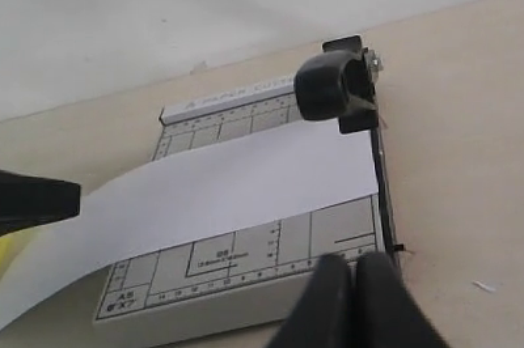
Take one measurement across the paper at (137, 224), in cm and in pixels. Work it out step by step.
True span ≈ 30.5 cm
Edges: (5, 274), (369, 137)
Span in pixels = √((369 − 5)² + (274 − 137)²) = 389 px
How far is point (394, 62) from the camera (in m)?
0.603
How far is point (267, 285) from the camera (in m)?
0.367
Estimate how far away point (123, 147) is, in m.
0.615
